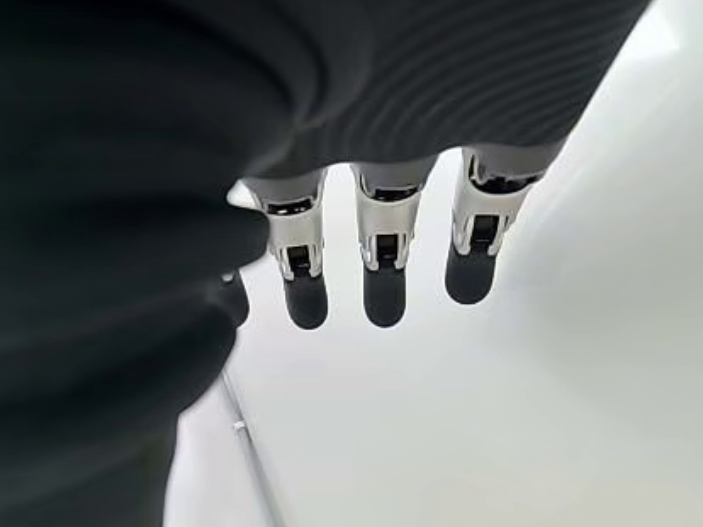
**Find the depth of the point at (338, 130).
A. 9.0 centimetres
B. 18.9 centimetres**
A.

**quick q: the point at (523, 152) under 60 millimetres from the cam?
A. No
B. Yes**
A.

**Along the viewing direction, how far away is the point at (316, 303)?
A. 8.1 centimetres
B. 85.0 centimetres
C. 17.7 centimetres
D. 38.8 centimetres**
C.

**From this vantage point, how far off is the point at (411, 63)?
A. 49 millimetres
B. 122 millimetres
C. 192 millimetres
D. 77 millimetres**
D.

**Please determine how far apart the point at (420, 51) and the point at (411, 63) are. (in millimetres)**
2 millimetres

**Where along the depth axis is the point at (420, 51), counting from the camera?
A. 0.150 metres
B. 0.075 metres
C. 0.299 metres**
B.

